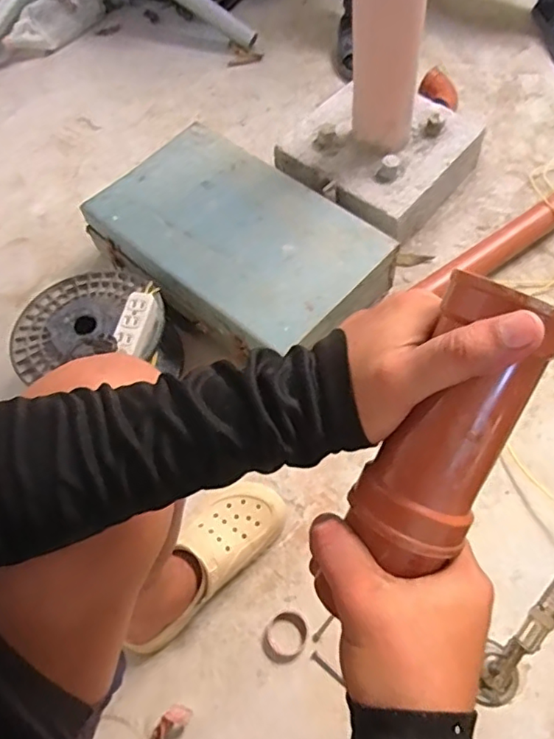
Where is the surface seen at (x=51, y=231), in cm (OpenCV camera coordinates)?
(-46.4, -28.3, 116.3)

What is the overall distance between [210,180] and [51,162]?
45.4 centimetres

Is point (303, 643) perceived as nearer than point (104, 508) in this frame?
No

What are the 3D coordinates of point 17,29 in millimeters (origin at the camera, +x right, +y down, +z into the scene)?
(-636, -834, 1397)

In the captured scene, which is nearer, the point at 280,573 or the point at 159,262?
the point at 280,573

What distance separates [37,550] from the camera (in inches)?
13.32

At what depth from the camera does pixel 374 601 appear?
0.254 metres

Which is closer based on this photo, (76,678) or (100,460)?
(100,460)

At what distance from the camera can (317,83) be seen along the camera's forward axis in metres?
1.337

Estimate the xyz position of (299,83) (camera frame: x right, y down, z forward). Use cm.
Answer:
(5.4, -68.1, 134.2)

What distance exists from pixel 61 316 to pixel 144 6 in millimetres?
1060

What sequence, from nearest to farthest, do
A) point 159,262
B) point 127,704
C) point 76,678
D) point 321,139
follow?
point 76,678, point 127,704, point 159,262, point 321,139

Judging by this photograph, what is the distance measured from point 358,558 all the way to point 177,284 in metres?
0.742

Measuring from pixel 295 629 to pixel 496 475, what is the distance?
39.4 cm

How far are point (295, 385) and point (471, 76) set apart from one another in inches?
50.68

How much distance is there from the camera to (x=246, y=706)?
73.5 cm

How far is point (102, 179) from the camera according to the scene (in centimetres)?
126.1

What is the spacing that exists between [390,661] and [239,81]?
55.27 inches

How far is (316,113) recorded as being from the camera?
1.123m

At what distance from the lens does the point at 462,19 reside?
55.40 inches

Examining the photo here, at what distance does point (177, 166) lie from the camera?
1062 mm

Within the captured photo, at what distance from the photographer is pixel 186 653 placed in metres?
0.770

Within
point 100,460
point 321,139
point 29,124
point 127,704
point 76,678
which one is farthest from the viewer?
point 29,124
